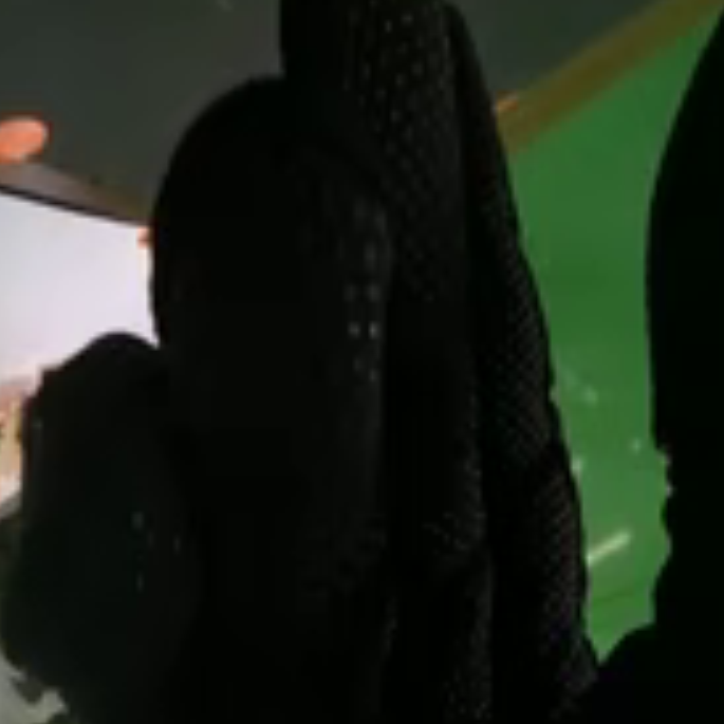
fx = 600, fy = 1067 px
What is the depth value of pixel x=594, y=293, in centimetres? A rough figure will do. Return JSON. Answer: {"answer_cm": 46}
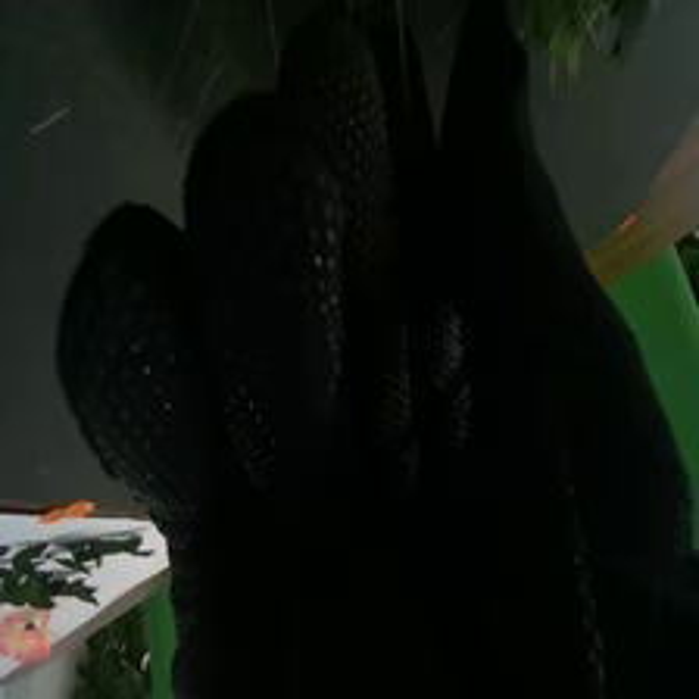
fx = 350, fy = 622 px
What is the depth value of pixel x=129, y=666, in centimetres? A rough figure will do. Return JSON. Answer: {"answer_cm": 260}
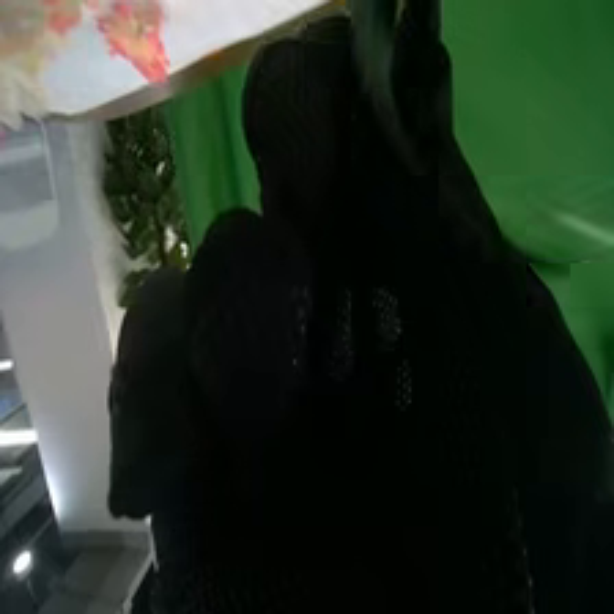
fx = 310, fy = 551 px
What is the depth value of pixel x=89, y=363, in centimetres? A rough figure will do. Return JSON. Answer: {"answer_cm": 267}
